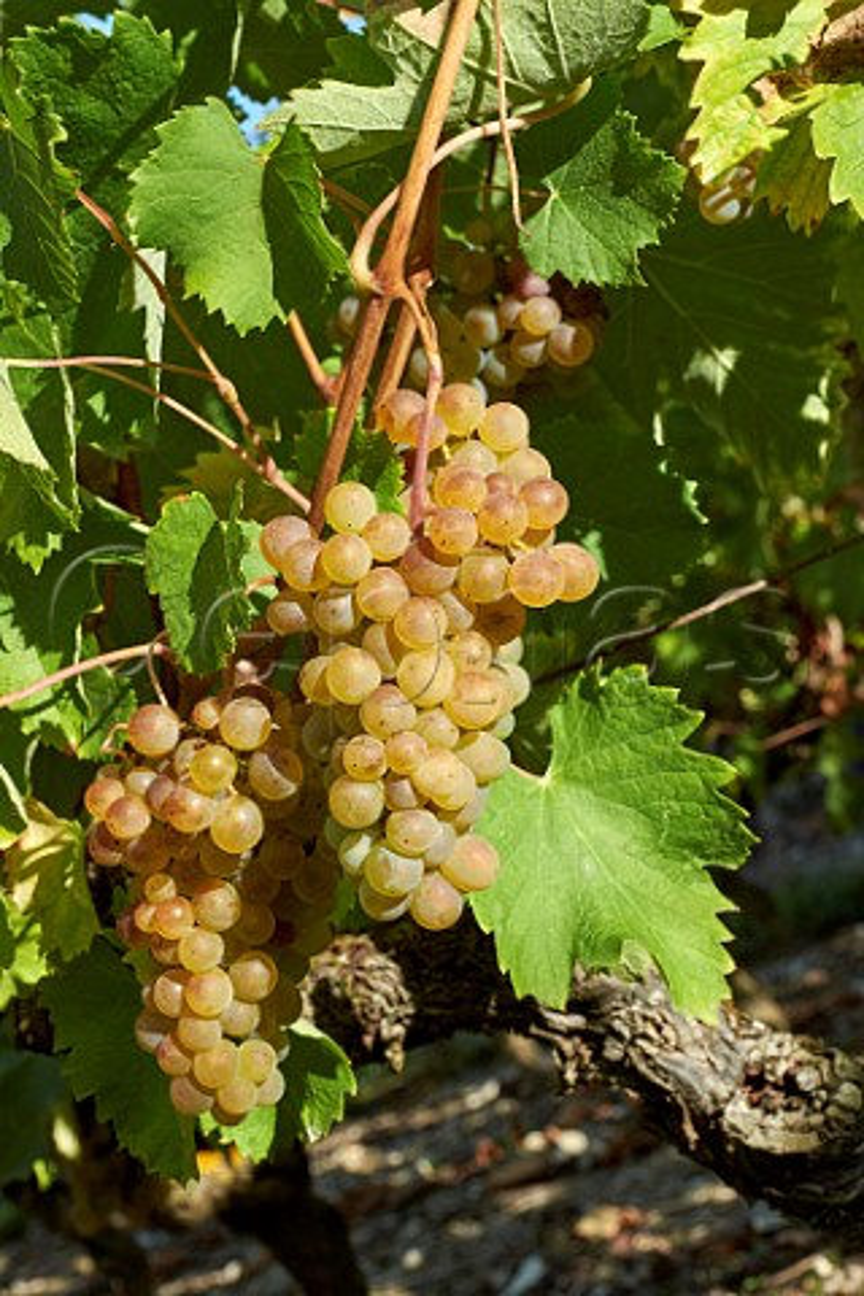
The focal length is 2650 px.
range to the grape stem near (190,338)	88 centimetres.
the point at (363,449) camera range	84 centimetres.
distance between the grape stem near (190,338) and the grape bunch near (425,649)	15 centimetres.
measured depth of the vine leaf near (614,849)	89 centimetres.
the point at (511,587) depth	82 centimetres.
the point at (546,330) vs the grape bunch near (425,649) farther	The point at (546,330).
